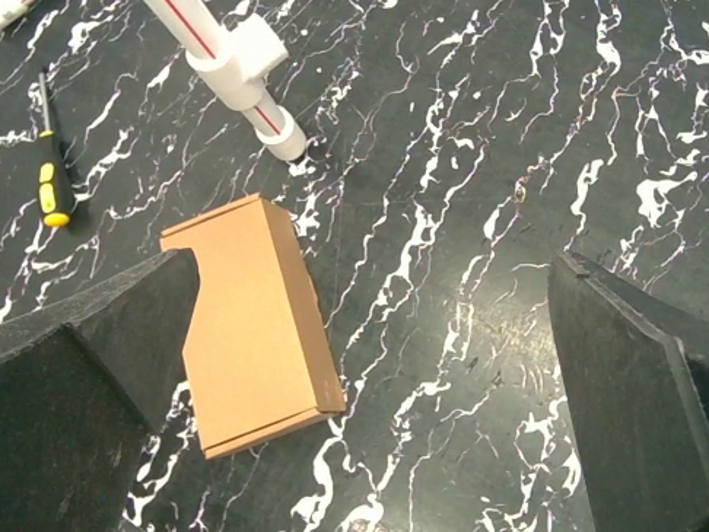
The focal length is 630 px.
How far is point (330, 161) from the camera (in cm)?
57.5
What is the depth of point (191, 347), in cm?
48.1
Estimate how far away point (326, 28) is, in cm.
62.7
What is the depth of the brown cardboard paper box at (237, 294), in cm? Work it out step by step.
True size ≈ 18.3 cm
Edges: (214, 210), (276, 435)
Size in pixels = √((276 − 214)² + (435 − 210)²) = 233 px
Distance = focal length × true size ÷ size in pixels = 630 × 18.3 ÷ 233 = 49.5 cm
